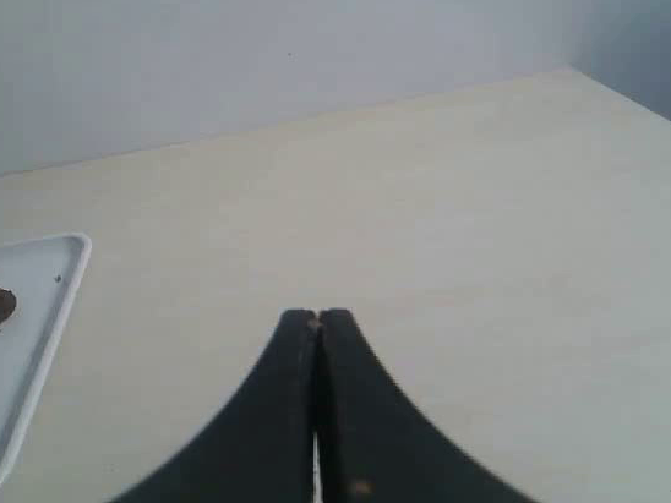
Robot, how far are your fingertips from the tray located at (3, 365) (inches)? Reply in plain English.
Answer: 14.1 inches away.
